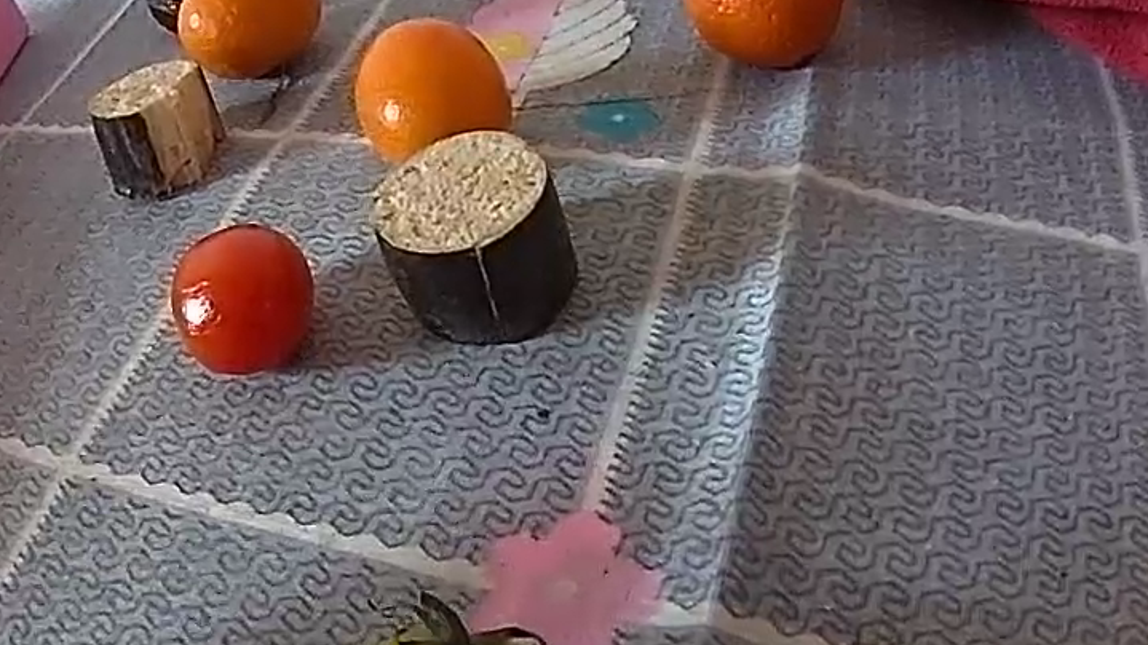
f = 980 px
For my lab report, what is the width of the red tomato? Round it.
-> 0.03 m
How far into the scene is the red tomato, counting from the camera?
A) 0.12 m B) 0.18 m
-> B
